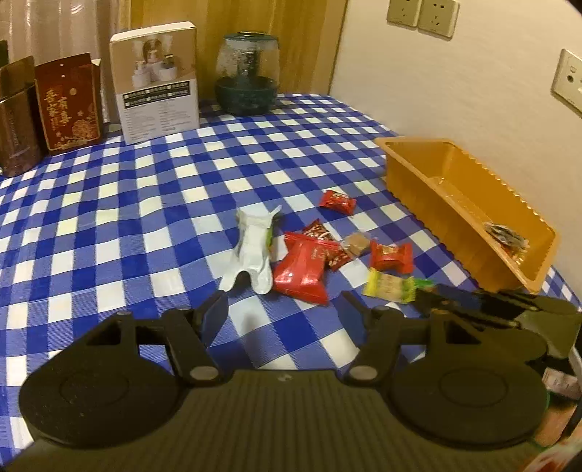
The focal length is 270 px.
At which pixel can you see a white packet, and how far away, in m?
(252,250), 0.223 m

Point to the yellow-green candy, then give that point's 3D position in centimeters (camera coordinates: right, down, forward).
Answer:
(387, 285), at (9.5, 5.1, 23.1)

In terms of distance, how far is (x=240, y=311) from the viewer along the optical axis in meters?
0.206

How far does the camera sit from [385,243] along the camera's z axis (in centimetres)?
28.2

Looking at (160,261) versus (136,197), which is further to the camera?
(136,197)

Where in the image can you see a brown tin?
[16, 123]

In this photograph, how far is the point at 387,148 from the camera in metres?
0.310

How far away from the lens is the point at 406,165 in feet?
0.940

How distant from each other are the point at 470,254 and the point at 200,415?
30.2cm

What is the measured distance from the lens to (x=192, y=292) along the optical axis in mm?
213

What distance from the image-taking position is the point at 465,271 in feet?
0.854

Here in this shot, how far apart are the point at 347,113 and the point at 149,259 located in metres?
0.534

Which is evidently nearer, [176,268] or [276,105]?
[176,268]

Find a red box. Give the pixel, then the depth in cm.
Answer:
[69,105], 30.0 cm

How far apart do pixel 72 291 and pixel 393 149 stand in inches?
16.06

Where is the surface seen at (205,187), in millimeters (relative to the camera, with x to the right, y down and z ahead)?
(-94, -50, 316)

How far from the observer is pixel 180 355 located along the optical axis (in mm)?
66

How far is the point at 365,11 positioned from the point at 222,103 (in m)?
0.421

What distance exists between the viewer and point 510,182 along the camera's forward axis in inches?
13.54

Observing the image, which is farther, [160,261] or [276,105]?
[276,105]

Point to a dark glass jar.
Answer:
(247, 73)

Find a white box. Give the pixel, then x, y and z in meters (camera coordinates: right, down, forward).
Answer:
(156,97), at (-0.197, -0.206, 0.355)

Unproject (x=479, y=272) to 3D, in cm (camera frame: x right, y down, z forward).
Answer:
(21.8, 4.8, 24.2)
